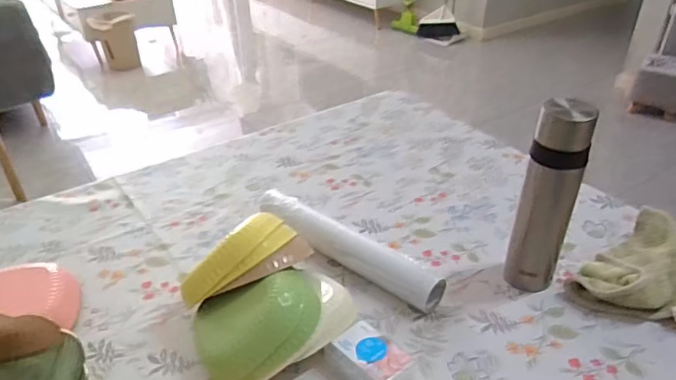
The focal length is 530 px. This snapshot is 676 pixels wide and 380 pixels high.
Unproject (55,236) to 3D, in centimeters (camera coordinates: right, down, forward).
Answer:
(-42.1, 7.2, 80.3)

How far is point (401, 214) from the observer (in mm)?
834

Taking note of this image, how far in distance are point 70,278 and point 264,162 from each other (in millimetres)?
396

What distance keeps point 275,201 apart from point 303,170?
0.186m

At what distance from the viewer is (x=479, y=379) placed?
22.09 inches

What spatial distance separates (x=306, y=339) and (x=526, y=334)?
27.0cm

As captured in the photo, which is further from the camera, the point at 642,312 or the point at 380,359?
the point at 642,312

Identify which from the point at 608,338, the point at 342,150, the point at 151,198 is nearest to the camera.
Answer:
the point at 608,338

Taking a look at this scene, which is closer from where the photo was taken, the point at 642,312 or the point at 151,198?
the point at 642,312

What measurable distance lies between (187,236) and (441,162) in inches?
18.48

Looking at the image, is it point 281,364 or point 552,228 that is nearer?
point 281,364

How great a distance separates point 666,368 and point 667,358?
1.2 cm

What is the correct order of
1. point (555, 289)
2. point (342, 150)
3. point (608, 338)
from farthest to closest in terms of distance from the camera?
point (342, 150)
point (555, 289)
point (608, 338)

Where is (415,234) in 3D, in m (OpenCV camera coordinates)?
(0.118, 0.068, 0.794)

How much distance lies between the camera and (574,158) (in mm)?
589

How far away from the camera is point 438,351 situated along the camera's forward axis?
0.593 metres

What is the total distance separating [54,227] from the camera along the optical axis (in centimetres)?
81.7

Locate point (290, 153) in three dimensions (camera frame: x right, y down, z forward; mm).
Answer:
(-86, -64, 1003)

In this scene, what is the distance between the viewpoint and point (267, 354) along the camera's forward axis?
52.6 cm

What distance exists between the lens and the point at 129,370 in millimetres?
584

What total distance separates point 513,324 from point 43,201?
745mm

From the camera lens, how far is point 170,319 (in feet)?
2.116

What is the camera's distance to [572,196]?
61.4 cm
